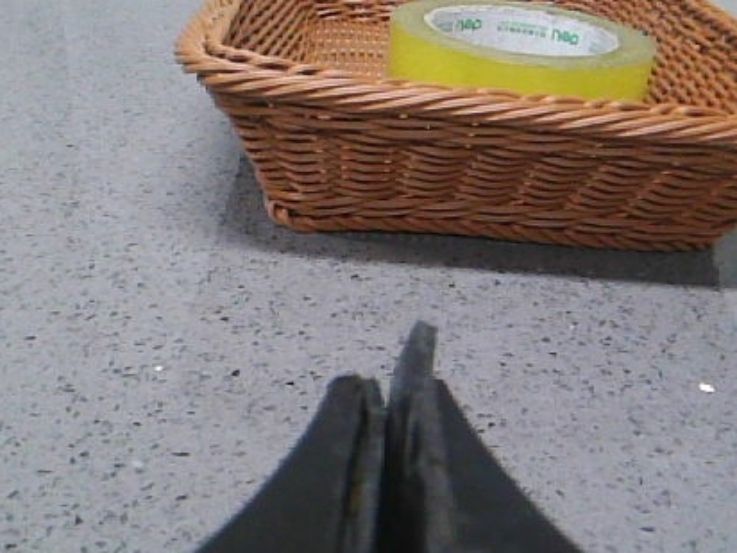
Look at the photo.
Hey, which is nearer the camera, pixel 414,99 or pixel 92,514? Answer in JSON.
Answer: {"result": "pixel 92,514"}
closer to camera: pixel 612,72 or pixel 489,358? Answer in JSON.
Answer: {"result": "pixel 489,358"}
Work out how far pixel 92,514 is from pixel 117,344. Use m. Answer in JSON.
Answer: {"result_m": 0.07}
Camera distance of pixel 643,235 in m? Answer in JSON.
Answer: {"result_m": 0.33}
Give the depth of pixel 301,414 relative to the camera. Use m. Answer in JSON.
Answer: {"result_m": 0.23}
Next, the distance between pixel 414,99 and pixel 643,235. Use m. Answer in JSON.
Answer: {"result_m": 0.11}
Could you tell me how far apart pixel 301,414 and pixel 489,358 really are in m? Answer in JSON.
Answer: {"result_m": 0.06}
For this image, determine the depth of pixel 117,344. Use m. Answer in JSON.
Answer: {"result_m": 0.25}
